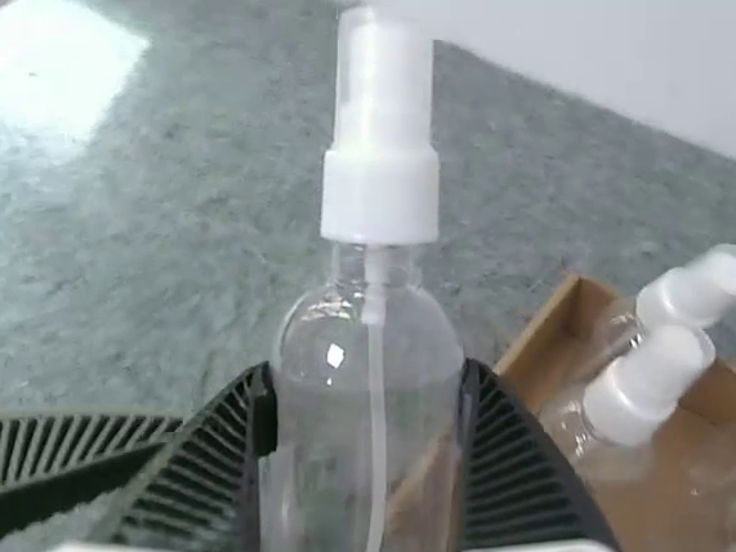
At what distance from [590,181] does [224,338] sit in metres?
0.259

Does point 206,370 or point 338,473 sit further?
point 206,370

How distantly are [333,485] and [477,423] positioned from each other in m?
0.037

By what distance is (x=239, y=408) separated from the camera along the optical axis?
0.378 feet

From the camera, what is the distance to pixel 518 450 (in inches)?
3.94

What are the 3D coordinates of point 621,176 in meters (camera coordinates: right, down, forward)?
(0.174, -0.069, 0.393)

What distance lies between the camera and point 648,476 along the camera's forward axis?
0.293m

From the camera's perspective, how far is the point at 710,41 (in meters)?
0.372

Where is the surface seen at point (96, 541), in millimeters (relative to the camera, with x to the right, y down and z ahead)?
(-35, 35, 78)

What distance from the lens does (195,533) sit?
84mm

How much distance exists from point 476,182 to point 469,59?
13.4 cm

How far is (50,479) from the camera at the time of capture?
0.468ft

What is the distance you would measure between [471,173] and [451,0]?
0.551 ft

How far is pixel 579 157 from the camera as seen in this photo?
1.319 feet

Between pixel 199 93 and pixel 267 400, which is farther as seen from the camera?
pixel 199 93

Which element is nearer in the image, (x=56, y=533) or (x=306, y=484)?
(x=306, y=484)

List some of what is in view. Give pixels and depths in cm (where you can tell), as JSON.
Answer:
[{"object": "bottle", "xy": [368, 475], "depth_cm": 12.4}, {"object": "capped bottles", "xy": [669, 346]}]

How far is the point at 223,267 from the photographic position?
359 mm
